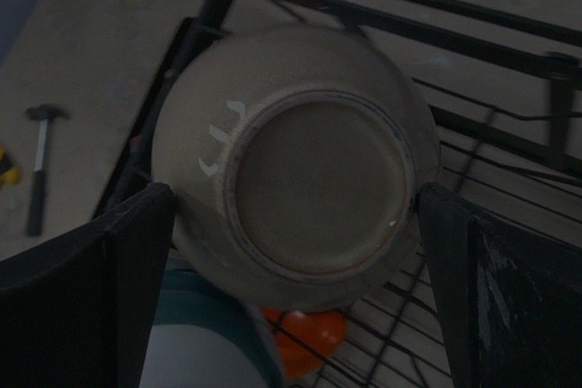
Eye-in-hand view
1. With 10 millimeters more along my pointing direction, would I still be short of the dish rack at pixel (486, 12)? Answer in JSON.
{"estimate": true}
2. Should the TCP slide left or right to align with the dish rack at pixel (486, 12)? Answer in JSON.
{"estimate": "right"}
